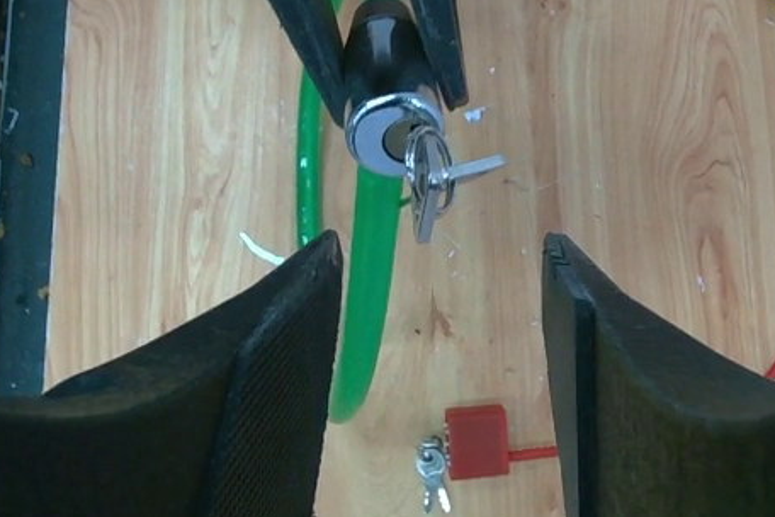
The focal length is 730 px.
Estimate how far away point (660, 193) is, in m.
0.420
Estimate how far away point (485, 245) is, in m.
0.405
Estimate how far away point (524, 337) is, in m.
0.399
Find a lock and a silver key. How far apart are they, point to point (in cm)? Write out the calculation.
Lock: pixel (393, 99), depth ~ 15.4 cm
Silver key: pixel (434, 449), depth ~ 38.1 cm
Gap across the image ~ 16.5 cm
Depth gap = 38.1 - 15.4 = 22.7 cm
Distance = sqrt(gap across the image**2 + depth gap**2) = sqrt(16.5**2 + 22.7**2) = 28.1 cm
